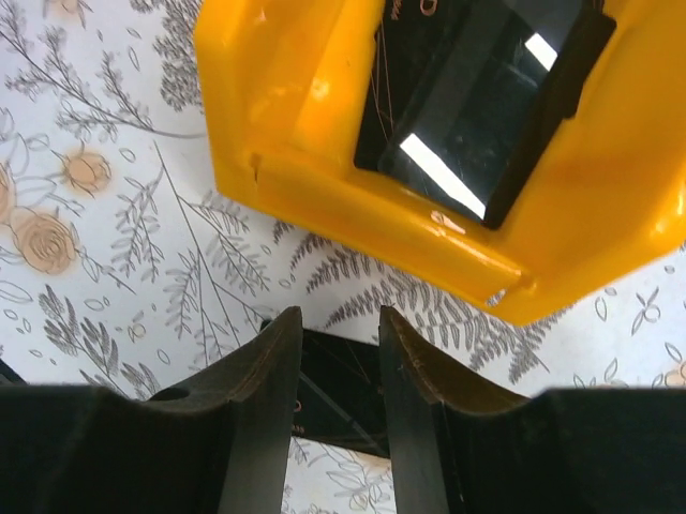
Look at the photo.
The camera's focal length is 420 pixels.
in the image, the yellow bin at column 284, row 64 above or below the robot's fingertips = above
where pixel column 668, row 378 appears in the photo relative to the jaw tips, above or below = below
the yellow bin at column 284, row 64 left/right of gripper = left
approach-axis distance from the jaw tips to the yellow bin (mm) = 53
